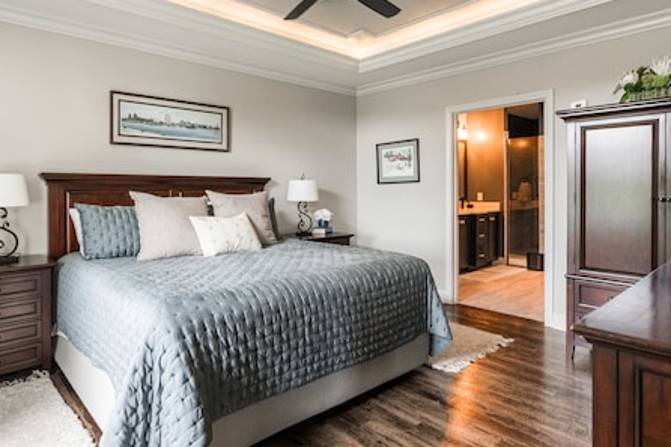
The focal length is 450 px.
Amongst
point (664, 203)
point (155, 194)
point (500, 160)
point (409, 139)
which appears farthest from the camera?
point (500, 160)

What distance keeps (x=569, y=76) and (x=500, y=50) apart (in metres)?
0.65

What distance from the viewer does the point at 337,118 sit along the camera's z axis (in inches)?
215

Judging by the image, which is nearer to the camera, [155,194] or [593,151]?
[593,151]

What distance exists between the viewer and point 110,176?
11.6 ft

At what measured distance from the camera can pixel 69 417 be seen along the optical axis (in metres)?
2.34

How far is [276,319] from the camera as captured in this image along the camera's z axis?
82.0 inches

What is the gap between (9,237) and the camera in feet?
10.3

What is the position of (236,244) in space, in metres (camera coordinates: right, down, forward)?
(-0.74, 0.15, 3.33)

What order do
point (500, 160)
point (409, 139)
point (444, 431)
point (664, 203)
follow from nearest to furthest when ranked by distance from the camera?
point (444, 431) < point (664, 203) < point (409, 139) < point (500, 160)

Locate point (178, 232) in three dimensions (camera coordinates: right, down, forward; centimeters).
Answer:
(-114, 6, 320)

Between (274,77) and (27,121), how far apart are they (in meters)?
2.39

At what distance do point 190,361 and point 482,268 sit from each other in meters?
5.85

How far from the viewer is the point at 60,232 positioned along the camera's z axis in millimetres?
3319

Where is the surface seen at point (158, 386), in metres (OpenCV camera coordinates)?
(-0.70, 0.63, 1.75)

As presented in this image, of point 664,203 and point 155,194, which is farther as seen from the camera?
point 155,194

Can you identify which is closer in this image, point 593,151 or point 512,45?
point 593,151

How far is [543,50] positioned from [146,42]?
3507 millimetres

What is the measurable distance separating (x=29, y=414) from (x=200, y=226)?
59.0 inches

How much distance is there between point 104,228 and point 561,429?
10.1 ft

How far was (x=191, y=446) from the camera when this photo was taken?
166 cm

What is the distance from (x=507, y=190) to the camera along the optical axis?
7358 mm

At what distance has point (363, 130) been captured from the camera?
5.63 meters
